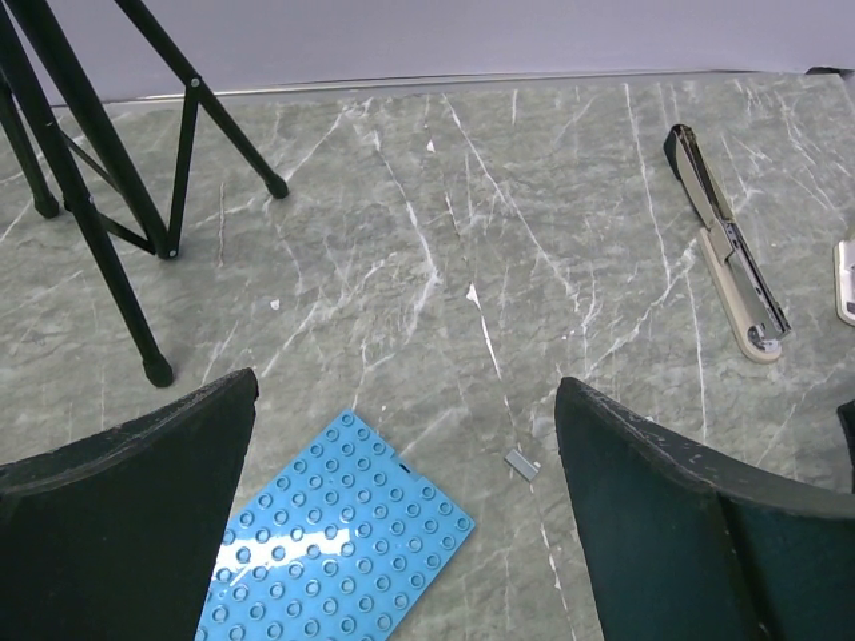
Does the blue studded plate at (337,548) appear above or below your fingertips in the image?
below
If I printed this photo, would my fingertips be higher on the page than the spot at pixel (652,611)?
yes
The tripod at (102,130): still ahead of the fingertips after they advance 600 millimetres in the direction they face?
no
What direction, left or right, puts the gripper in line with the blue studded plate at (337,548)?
left
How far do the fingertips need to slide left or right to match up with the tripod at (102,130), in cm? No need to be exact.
left: 21 centimetres
